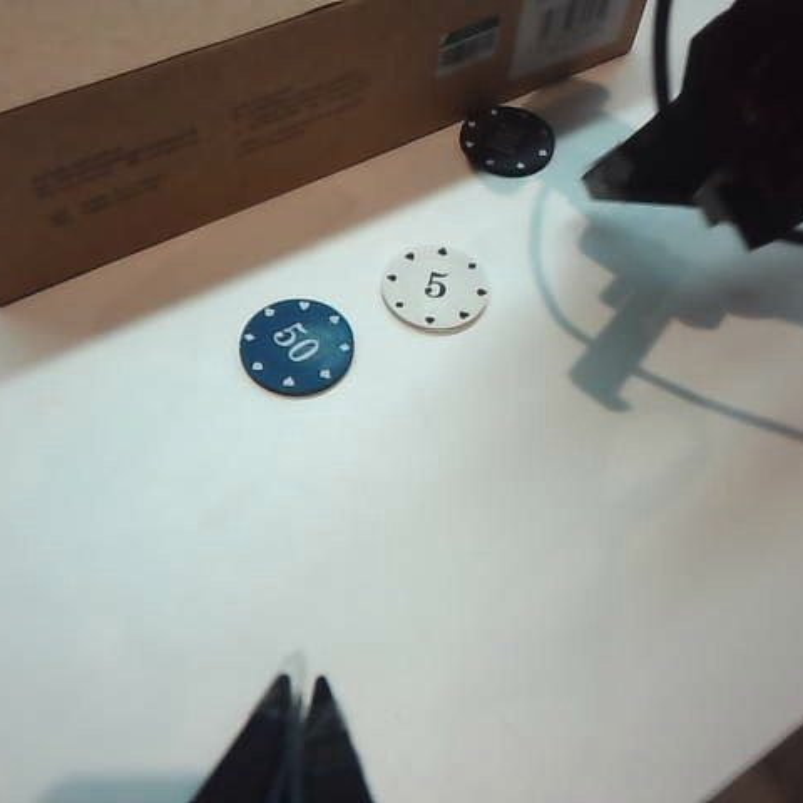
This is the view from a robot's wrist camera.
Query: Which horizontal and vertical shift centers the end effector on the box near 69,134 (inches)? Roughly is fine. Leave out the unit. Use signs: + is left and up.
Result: (3, 2)
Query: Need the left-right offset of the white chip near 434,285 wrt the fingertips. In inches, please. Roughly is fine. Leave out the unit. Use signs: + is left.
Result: -1
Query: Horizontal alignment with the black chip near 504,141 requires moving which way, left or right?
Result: right
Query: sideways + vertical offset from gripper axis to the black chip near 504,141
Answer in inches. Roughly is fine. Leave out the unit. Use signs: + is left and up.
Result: (-2, 1)
